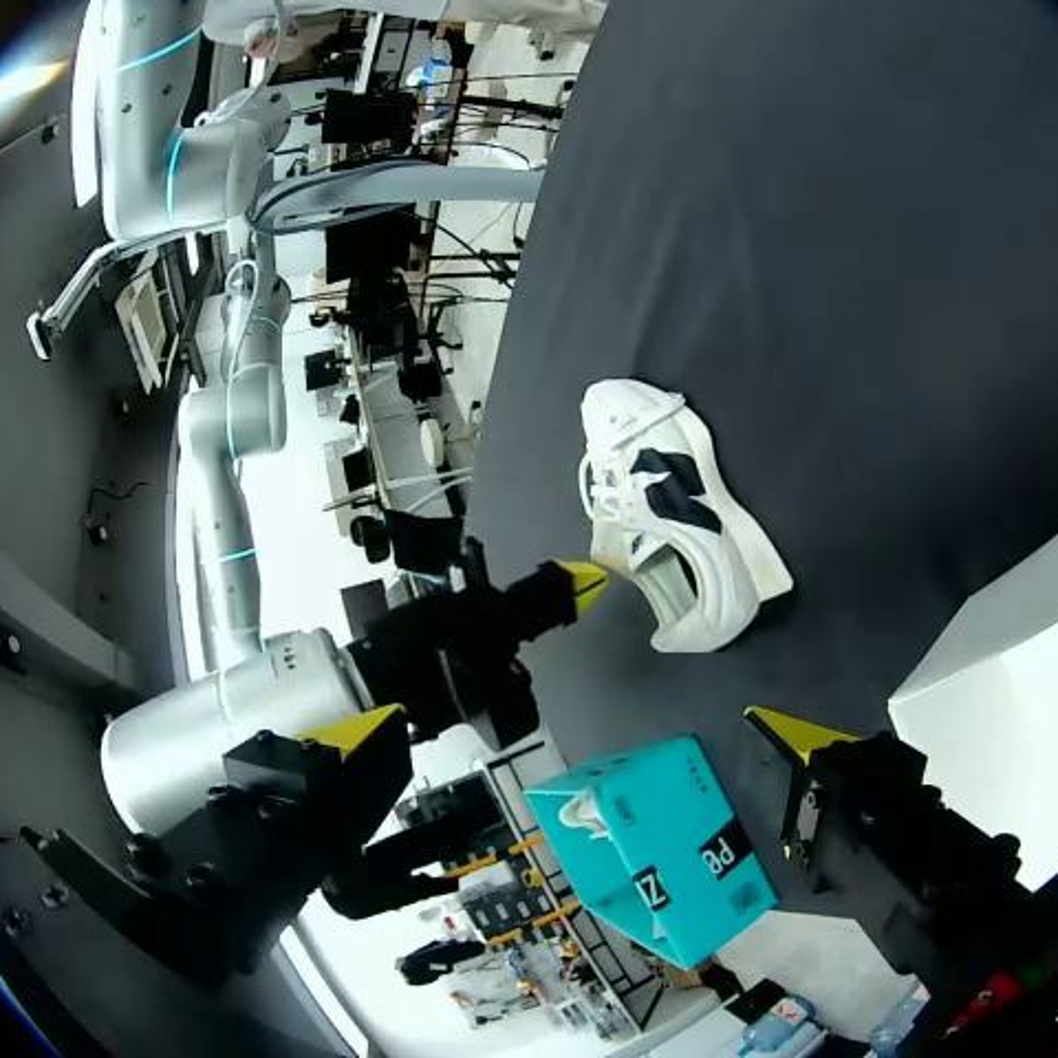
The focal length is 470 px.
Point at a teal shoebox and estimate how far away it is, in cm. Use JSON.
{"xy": [655, 858], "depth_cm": 44.0}
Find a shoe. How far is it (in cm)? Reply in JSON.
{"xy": [671, 527], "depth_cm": 36.2}
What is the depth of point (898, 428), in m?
0.246
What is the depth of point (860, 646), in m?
0.310
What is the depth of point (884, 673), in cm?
29.1
